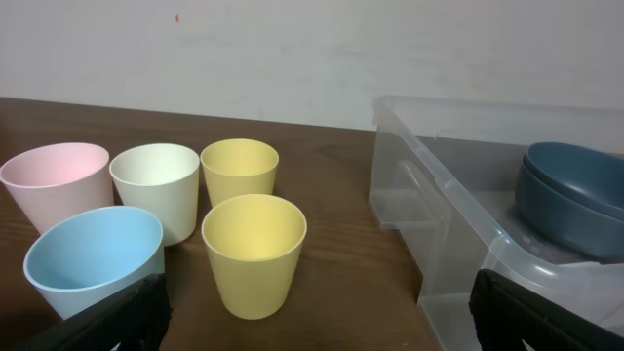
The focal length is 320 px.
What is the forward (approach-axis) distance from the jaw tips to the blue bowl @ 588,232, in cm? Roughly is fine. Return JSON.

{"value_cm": 20}

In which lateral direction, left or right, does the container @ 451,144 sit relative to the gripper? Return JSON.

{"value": "right"}

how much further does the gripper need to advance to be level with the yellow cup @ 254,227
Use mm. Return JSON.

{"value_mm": 155}

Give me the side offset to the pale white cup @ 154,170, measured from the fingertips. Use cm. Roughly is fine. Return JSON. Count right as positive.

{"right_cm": -16}

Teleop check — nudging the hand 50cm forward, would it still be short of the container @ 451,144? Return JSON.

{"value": false}

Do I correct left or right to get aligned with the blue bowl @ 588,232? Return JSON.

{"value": "right"}

